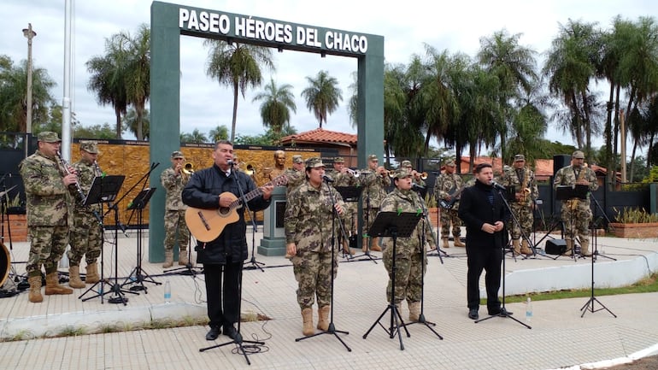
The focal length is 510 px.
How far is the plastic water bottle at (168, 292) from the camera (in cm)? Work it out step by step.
Edge pixels: (167, 279), (167, 303)
True size ~ 32.7 cm
Size in pixels = 303 - 279 = 24 px
Distance = focal length * true size / size in pixels = 510 * 32.7 / 24 = 694.9 cm
